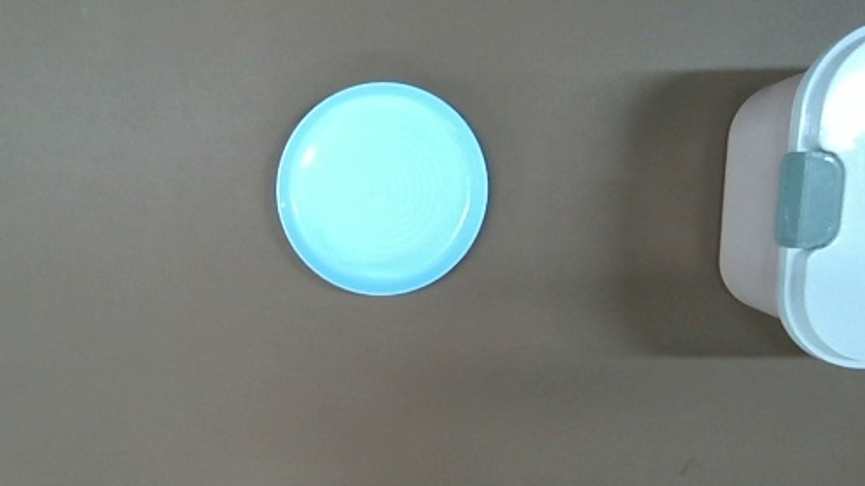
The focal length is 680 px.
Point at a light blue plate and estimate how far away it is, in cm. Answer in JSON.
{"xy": [381, 186], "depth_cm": 61.2}
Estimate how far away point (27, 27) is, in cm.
60.3
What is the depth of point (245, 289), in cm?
63.4
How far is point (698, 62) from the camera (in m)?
0.593
